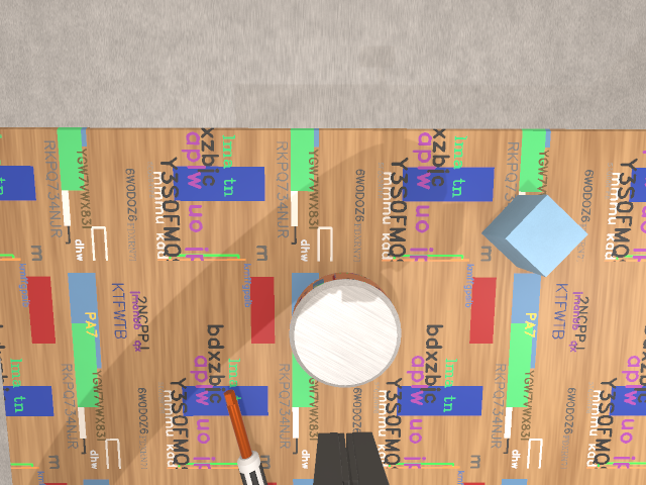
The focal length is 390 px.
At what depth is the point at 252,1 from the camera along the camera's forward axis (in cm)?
116.8

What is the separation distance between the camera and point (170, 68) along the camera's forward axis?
118.9 cm

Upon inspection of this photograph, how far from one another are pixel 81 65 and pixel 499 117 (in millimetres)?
1301

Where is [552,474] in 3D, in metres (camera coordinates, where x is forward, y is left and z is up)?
(0.341, -0.202, -0.204)

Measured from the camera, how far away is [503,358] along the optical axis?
32.8 centimetres

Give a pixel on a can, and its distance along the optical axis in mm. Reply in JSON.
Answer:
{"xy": [344, 330], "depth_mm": 289}

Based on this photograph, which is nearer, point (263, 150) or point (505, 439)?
point (263, 150)

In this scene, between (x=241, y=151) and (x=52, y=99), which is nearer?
(x=241, y=151)

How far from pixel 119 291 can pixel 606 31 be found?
59.43 inches

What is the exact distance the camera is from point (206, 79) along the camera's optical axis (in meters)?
1.193

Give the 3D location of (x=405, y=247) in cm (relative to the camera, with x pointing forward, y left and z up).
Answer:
(31.7, -6.7, -0.4)

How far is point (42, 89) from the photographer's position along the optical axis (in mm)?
1195

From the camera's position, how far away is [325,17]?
3.853 feet

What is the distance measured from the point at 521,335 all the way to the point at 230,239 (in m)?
0.256

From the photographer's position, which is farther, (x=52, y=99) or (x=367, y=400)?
(x=52, y=99)

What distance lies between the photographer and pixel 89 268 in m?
0.318

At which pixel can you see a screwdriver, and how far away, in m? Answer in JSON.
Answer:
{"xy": [247, 456], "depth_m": 0.322}

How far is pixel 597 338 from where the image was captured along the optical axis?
327 mm

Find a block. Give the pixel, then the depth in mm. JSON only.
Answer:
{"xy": [534, 233], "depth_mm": 274}

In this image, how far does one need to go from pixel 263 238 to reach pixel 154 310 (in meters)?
0.110
